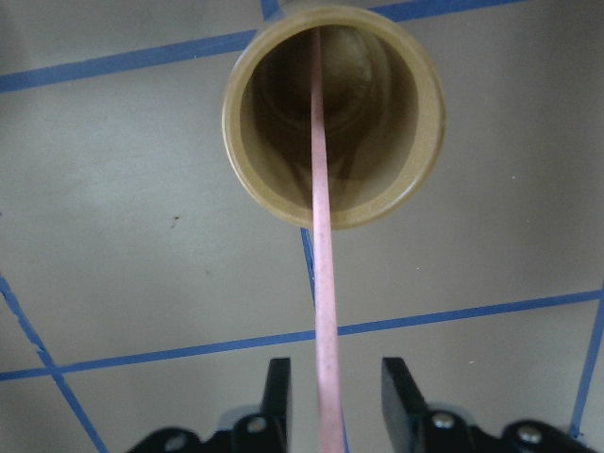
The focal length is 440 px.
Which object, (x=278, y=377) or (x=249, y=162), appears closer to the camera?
(x=278, y=377)

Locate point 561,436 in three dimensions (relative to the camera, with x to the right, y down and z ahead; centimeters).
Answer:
(6.0, 4.9, 10.1)

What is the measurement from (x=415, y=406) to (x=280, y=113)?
192 millimetres

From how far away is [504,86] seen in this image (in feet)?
0.910

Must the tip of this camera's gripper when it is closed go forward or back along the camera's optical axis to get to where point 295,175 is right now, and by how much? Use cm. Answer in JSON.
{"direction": "forward", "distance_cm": 4.8}

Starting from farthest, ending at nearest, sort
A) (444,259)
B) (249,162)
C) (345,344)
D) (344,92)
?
(345,344), (444,259), (344,92), (249,162)

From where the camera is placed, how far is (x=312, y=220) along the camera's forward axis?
178 mm

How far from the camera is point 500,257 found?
0.341 meters

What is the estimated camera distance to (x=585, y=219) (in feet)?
1.072

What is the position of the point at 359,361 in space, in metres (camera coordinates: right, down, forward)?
(0.049, 0.121, 0.392)

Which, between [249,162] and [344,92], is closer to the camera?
[249,162]

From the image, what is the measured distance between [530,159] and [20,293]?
39.7cm

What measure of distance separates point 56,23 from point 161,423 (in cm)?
35.4

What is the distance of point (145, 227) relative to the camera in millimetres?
321

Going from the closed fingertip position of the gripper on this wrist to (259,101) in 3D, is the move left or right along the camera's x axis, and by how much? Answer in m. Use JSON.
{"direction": "left", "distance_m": 0.037}

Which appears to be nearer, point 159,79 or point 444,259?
point 159,79

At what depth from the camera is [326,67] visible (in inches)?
10.23

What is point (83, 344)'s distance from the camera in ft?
1.227

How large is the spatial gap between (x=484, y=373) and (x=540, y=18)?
29.7 cm

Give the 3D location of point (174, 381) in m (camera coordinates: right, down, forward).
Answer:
(-0.118, 0.141, 0.398)

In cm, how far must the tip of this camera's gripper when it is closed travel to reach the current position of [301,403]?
28.0

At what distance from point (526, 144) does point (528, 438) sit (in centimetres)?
24.0

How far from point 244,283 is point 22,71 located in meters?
0.204

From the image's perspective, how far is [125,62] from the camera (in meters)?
0.265

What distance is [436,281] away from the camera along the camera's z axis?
0.351m

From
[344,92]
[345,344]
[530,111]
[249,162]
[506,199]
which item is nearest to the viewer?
[249,162]

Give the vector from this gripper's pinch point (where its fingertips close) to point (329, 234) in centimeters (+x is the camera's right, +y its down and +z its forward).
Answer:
(-0.2, -5.5, 0.9)
